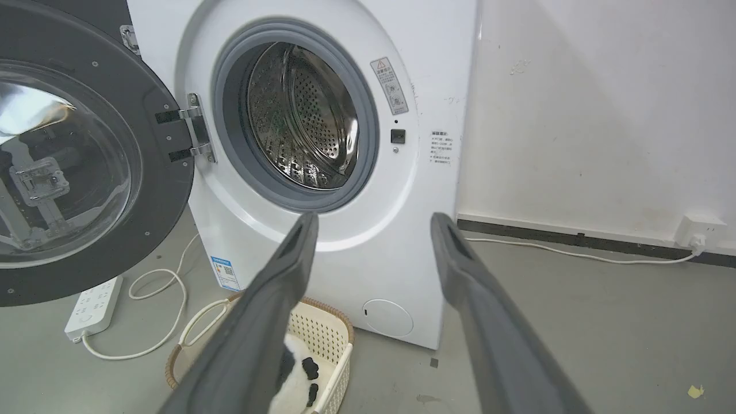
If I'm looking through this camera, how far away is the surface at (540, 191)?
Answer:
883 millimetres
Report the point-to-point distance between the surface at (62, 183) and the surface at (158, 48).
Answer:
282 millimetres
Any idea how far the surface at (238, 236) is from the surface at (559, 340)?
Answer:
779 millimetres
